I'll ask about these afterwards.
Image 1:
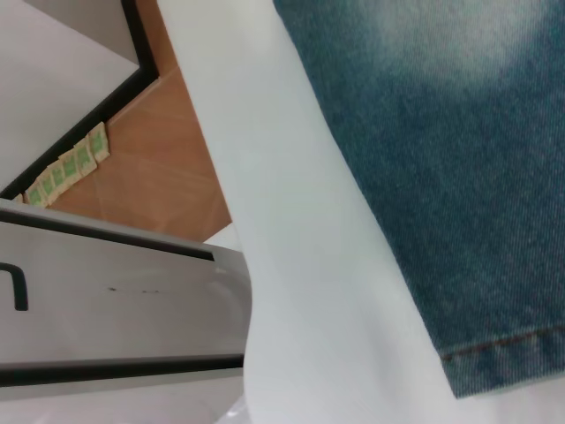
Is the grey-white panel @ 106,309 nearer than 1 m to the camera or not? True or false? true
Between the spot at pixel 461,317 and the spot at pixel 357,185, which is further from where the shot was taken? spot at pixel 357,185
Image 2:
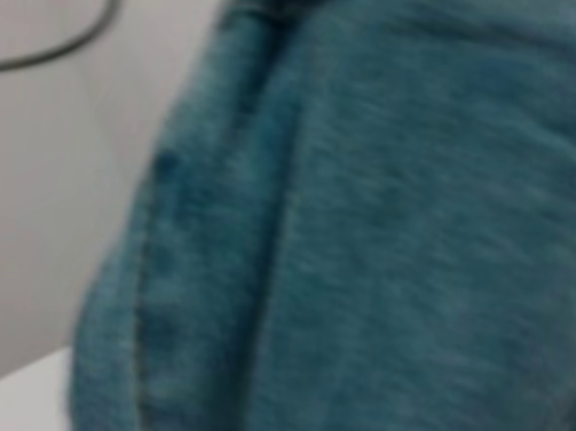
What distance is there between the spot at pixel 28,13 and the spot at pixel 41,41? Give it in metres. 0.036
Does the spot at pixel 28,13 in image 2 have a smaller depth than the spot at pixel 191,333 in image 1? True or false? false
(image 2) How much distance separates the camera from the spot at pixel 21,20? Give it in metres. 0.868
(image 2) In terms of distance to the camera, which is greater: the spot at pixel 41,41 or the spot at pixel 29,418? spot at pixel 41,41
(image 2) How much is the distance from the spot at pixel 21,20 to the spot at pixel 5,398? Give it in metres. 0.490
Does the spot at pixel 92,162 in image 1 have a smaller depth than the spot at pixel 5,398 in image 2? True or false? false
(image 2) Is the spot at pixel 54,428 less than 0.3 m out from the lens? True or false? false
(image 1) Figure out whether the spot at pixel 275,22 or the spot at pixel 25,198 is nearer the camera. spot at pixel 275,22
